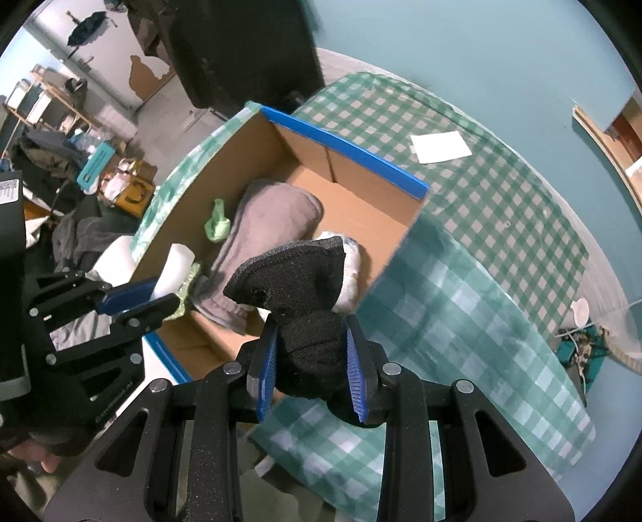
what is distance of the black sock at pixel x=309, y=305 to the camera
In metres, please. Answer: Around 0.104 metres.
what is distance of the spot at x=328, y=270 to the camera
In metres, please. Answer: Around 0.107 metres.
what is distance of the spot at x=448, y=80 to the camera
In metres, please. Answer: Around 0.550 metres.
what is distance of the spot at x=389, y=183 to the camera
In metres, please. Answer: Around 0.235 metres.
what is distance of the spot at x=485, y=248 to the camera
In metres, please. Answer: Around 0.570 metres.
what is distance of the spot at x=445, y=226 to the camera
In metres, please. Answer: Around 0.601 metres.
